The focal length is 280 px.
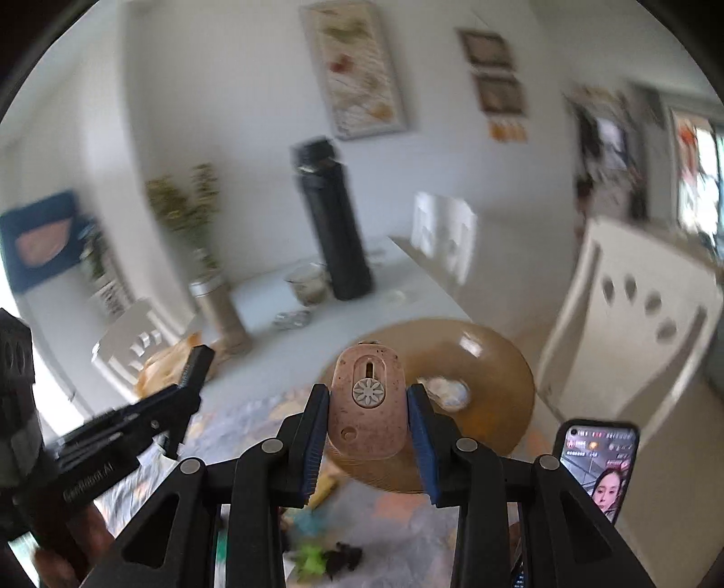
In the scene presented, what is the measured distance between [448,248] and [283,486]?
793 millimetres

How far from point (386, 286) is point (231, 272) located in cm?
66.6

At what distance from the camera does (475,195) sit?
103.8 cm

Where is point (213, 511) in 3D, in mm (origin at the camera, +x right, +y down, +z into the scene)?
(-48, 61, 64)

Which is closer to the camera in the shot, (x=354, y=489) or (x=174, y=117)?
(x=354, y=489)

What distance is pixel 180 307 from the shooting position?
0.862 meters

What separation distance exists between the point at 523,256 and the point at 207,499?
4.921 ft

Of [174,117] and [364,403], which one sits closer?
[364,403]

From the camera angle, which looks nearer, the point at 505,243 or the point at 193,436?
the point at 193,436

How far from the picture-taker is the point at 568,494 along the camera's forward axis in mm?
54

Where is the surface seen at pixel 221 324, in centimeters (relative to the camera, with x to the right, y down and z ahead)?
(-30.6, 0.8, 54.4)

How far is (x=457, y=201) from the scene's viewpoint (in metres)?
0.665

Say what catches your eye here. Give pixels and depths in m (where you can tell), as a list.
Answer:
- pink oval box cutter (368, 402): 0.119 m
- steel cup (310, 282): 0.662 m
- gold thermos (219, 311): 0.531 m
- phone (597, 466)
- tall black flask (332, 217): 0.557 m

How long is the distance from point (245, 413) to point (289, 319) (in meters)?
0.283

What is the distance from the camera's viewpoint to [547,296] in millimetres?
1406

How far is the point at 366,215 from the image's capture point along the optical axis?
101.9cm

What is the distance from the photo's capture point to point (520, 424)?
24.9 cm

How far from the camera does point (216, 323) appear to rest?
54.0cm
